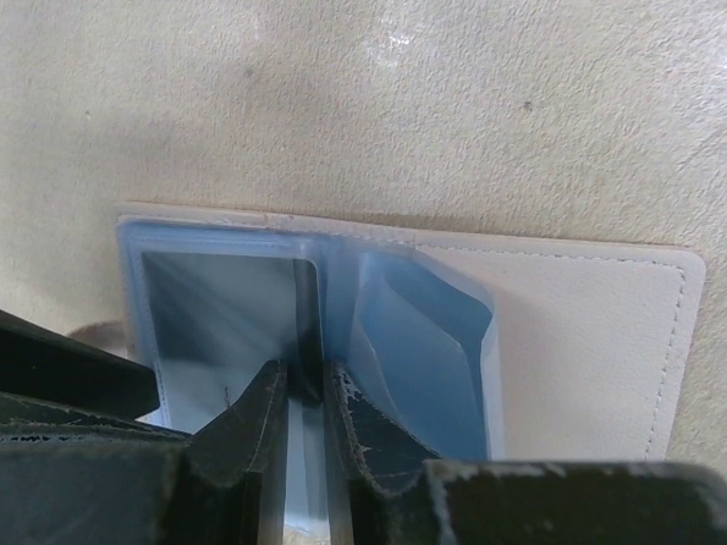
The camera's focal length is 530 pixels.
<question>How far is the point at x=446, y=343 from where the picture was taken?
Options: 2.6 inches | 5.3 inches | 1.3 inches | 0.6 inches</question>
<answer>5.3 inches</answer>
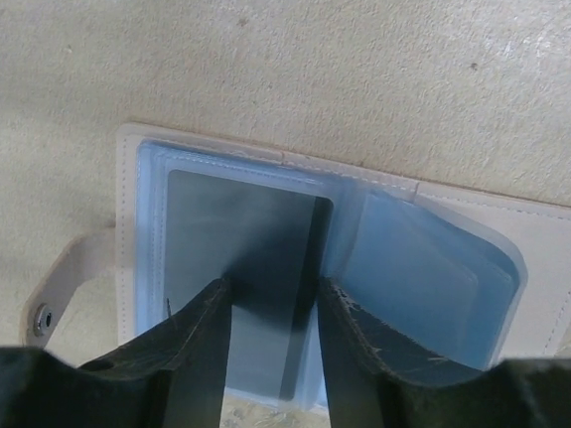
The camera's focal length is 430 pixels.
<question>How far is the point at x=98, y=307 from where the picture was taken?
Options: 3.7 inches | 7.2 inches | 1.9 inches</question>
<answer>7.2 inches</answer>
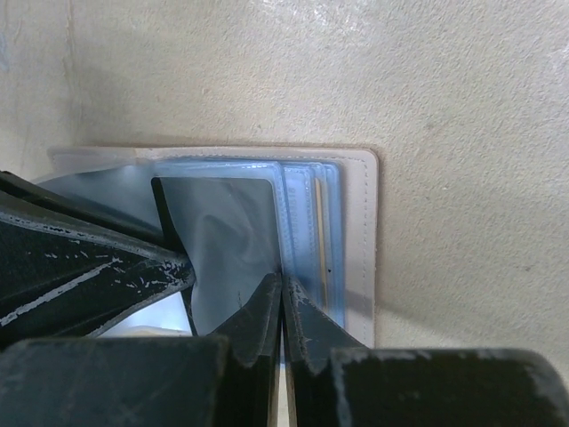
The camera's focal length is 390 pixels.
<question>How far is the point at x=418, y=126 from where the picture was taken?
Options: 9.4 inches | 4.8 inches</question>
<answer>4.8 inches</answer>
